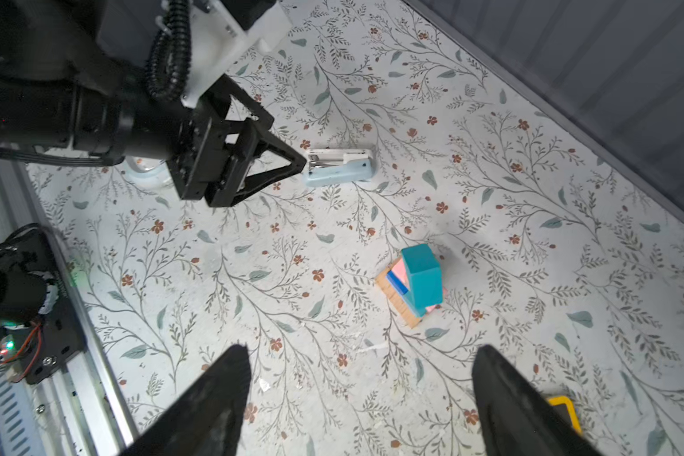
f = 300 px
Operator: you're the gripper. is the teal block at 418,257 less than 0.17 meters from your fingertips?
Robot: nope
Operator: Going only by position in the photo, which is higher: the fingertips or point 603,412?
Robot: the fingertips
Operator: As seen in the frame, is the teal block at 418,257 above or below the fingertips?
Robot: above
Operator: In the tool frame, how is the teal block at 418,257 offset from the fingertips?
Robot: right: 0.058 meters / down: 0.104 meters / forward: 0.179 meters
